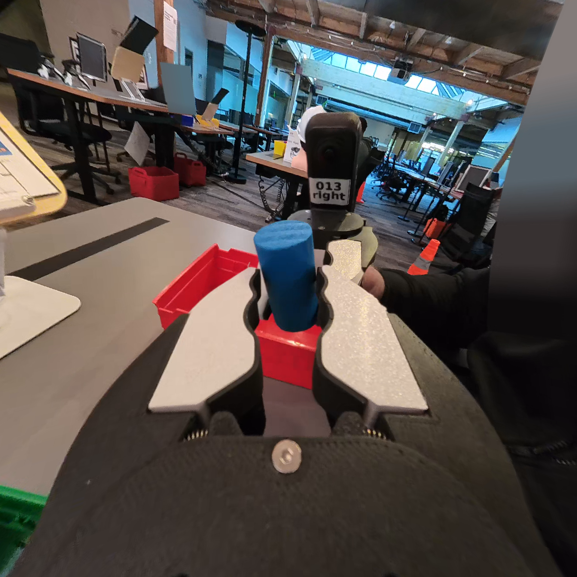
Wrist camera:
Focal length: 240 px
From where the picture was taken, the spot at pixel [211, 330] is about 8.5cm away.
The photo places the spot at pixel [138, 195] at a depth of 259.2cm.
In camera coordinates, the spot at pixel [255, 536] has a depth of 3.9cm.
